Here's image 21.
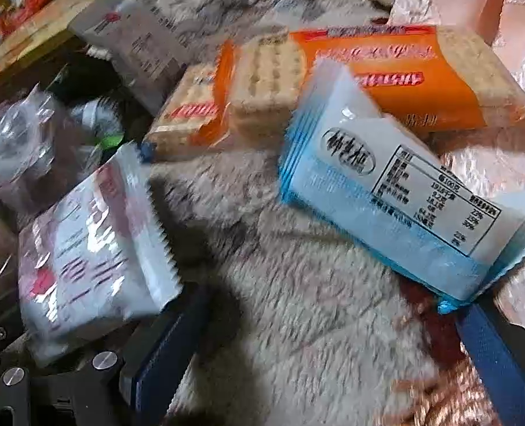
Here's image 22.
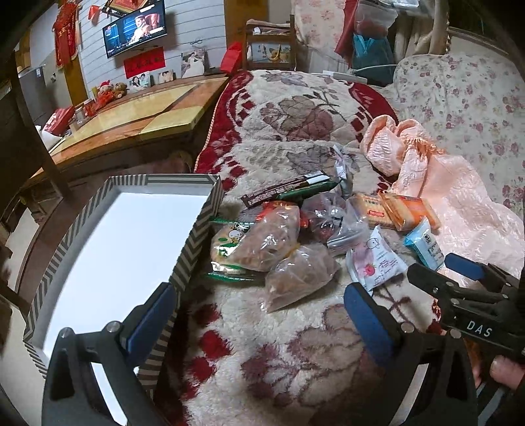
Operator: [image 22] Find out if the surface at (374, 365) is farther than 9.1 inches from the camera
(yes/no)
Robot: No.
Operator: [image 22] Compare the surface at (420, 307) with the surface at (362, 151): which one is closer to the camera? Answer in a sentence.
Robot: The surface at (420, 307) is closer to the camera.
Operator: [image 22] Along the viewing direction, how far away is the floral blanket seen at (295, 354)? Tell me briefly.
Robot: Estimated at 6.1 inches.
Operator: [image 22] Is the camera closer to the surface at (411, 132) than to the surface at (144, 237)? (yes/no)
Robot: No.
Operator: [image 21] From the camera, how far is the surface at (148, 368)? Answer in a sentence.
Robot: The camera is 3.0 inches from the surface at (148, 368).
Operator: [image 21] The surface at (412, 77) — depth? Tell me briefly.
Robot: Approximately 4.2 inches.
